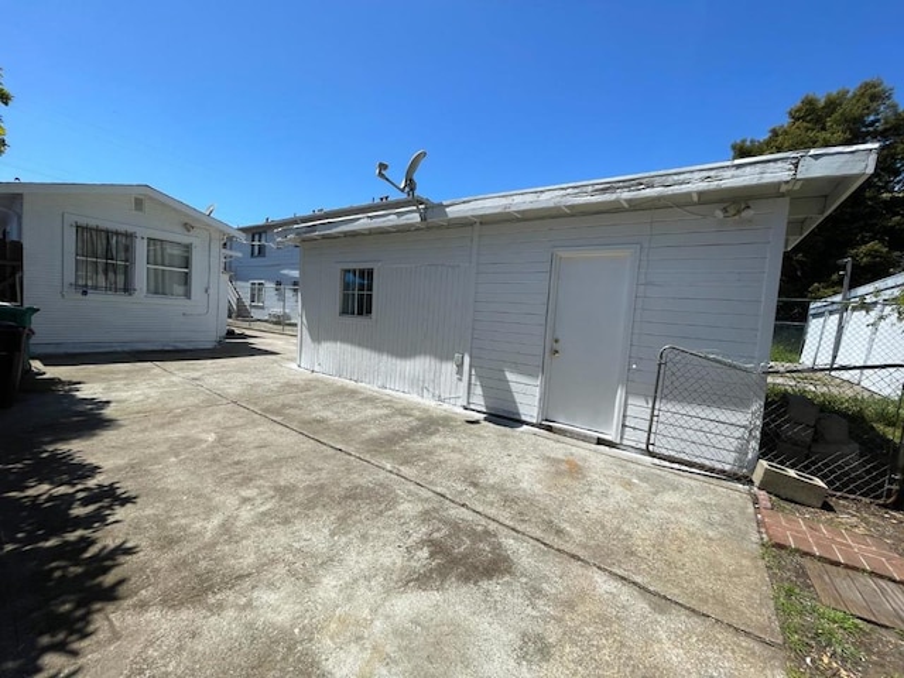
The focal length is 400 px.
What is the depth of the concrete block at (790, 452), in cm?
401.8
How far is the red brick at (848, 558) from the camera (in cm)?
254.3
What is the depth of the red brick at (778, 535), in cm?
276.6
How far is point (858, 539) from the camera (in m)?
2.80
